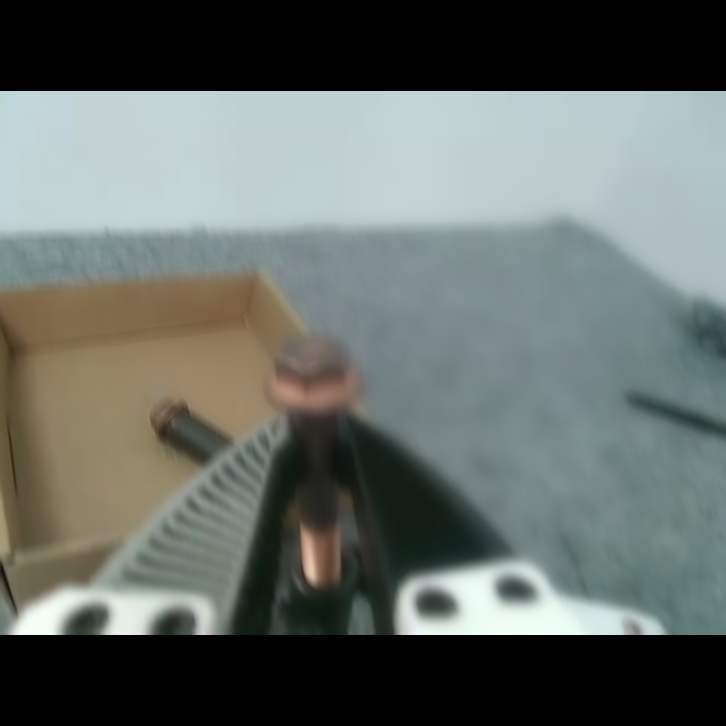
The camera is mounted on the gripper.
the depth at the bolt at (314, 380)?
0.107m.
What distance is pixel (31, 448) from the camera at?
0.272m.
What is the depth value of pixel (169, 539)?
0.086m.
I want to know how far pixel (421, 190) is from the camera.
0.562m.
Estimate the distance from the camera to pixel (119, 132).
0.396m.
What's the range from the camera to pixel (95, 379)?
0.316m.
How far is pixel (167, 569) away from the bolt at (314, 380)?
0.044m.
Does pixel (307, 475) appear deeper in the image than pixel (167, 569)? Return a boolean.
True
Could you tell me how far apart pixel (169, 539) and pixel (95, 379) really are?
0.266m.
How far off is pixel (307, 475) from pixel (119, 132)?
0.384m.
